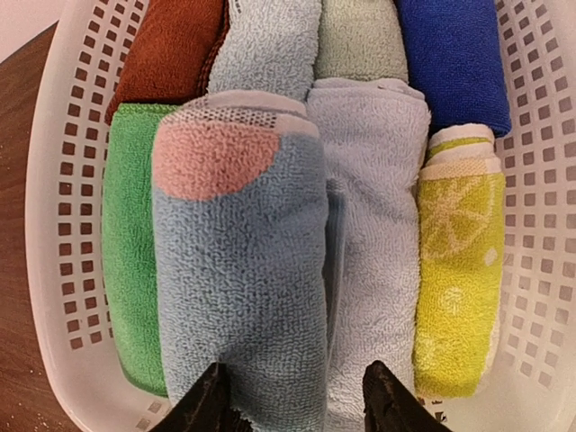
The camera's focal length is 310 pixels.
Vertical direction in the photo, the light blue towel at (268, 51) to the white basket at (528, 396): down.
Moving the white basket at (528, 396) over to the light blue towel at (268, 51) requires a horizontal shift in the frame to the left.
